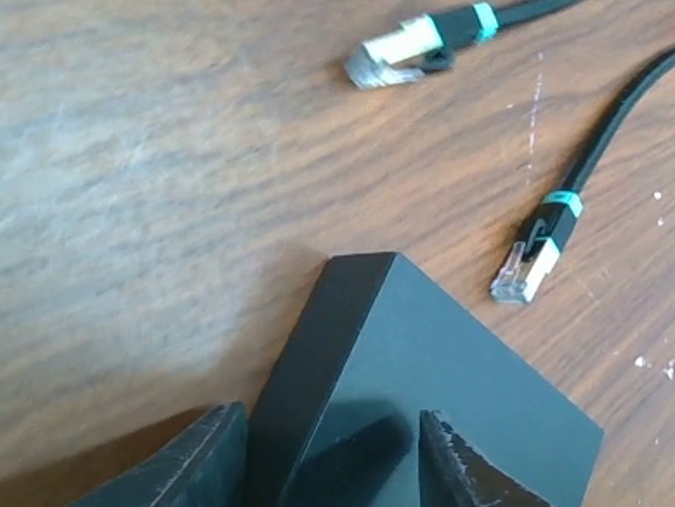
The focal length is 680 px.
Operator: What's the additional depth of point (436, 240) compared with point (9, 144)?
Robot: 0.065 metres
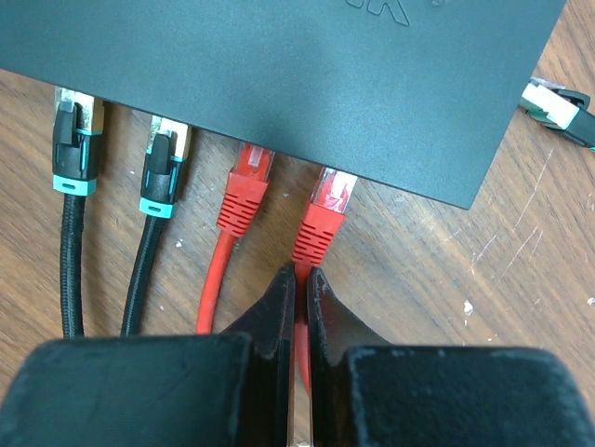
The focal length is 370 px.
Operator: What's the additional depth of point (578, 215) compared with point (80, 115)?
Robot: 0.037 metres
